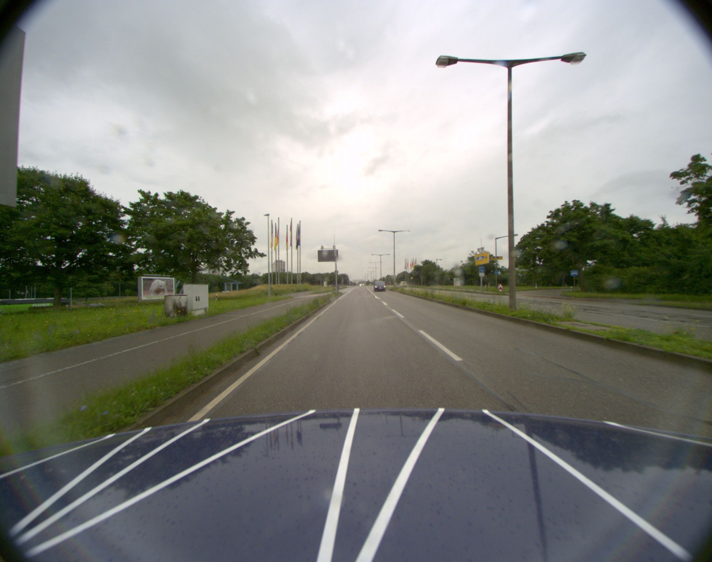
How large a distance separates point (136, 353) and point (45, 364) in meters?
1.35

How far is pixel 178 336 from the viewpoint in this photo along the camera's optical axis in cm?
750

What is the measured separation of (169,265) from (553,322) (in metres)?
33.1

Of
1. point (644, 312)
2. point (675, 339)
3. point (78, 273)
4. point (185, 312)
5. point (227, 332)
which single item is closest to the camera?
point (675, 339)

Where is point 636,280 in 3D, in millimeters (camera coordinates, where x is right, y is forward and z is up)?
(27945, 25071, 366)

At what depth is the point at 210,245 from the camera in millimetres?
27015

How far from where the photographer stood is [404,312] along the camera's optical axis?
1268 centimetres

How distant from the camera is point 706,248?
18467mm

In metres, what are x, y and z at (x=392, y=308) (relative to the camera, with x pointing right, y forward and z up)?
(2.09, 14.99, -1.50)

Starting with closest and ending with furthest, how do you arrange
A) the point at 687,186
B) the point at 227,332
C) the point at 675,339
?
the point at 675,339
the point at 227,332
the point at 687,186

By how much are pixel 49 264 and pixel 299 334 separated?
32391mm

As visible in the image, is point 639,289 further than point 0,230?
Yes

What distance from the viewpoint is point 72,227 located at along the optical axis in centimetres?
2229

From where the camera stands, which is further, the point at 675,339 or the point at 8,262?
the point at 8,262

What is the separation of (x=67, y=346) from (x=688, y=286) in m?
36.7

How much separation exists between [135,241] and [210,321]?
24907 millimetres

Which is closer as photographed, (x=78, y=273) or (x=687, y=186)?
(x=687, y=186)

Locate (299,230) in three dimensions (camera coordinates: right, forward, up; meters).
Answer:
(-16.94, 72.99, 15.41)

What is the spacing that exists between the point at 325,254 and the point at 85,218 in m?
23.2

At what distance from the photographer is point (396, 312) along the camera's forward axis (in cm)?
1293

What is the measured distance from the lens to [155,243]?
24.1m

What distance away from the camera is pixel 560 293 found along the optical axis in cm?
3767

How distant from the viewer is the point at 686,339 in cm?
506
